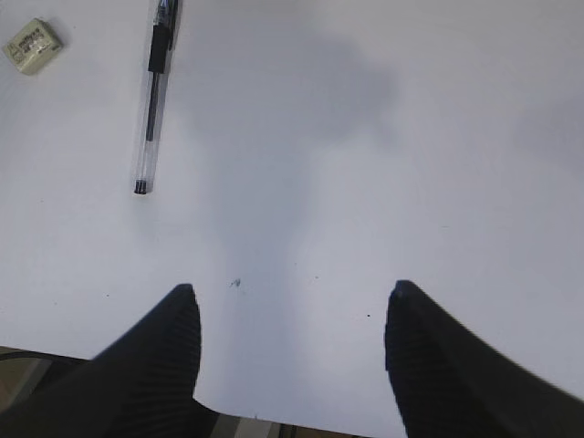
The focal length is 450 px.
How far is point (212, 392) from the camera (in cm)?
32.5
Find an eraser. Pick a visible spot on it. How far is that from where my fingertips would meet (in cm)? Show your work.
Where the fingertips would meet: at (289, 295), depth: about 12.1 cm
Eraser: at (32, 44), depth: about 29.9 cm
Forward = object depth - fingertip depth = 29.9 - 12.1 = 17.8 cm
Right of the fingertips: about -17.2 cm
Down from the fingertips: about -13.0 cm
Total distance = sqrt(forward^2 + right^2 + down^2) = sqrt(17.8^2 + (-17.2)^2 + (-13.0)^2) = 28.0 cm
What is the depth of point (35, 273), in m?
0.326
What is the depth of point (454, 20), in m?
0.289
